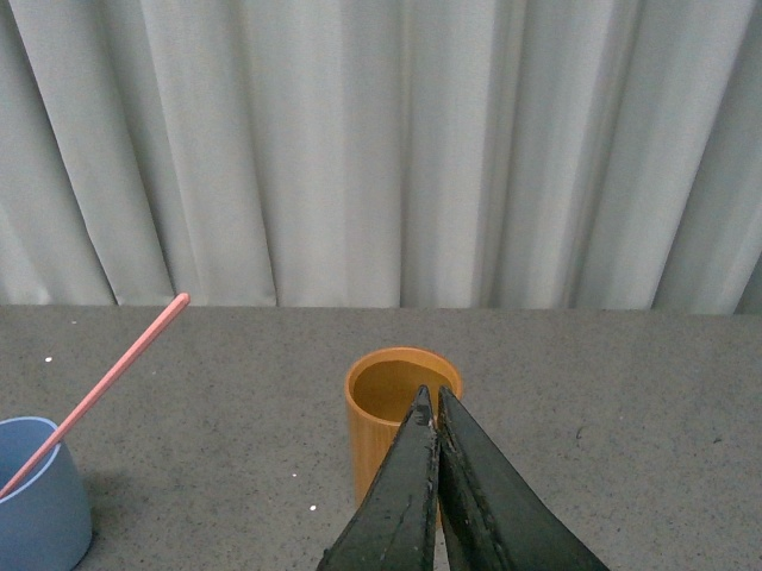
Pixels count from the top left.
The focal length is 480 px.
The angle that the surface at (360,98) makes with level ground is 90 degrees.
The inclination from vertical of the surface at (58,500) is 2 degrees.
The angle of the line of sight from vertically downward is 60 degrees.
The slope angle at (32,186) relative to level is 87 degrees.
